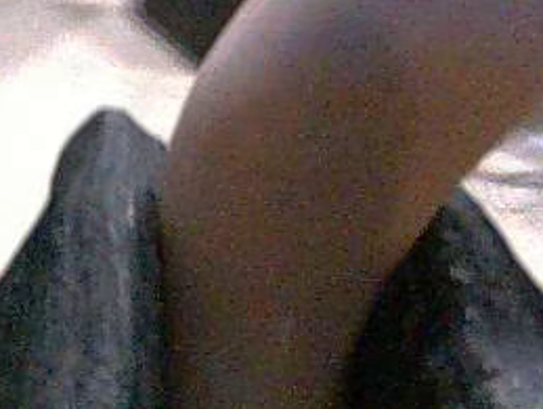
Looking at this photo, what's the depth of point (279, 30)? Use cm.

6.6 centimetres

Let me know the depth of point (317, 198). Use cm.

6.5 centimetres

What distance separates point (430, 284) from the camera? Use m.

0.069 metres

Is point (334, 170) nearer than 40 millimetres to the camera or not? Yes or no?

no

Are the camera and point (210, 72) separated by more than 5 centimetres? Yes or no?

yes

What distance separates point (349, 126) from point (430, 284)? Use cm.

1.4 centimetres

